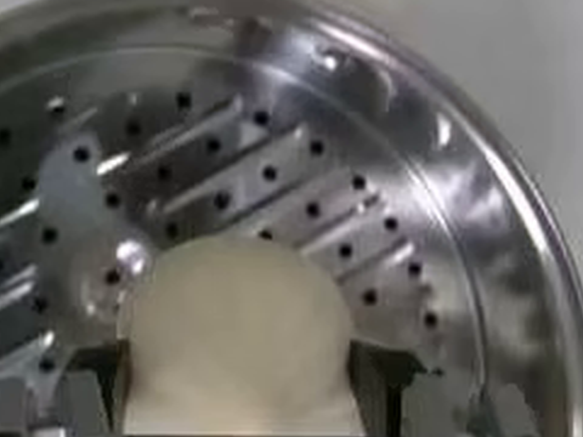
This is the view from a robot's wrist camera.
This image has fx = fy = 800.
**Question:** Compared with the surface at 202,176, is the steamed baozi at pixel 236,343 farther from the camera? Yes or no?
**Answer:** No

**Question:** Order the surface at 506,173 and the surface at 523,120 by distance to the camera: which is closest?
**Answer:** That would be the surface at 506,173.

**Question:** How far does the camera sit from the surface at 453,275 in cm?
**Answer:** 35.4 centimetres or so.

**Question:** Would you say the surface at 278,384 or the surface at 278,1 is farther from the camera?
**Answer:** The surface at 278,1, it's more distant.

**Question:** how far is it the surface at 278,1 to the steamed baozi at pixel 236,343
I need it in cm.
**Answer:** Straight line: 12.6 centimetres.

